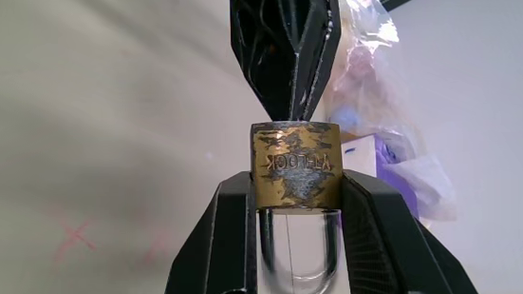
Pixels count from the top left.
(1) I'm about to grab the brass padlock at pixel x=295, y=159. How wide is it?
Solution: 0.023 meters
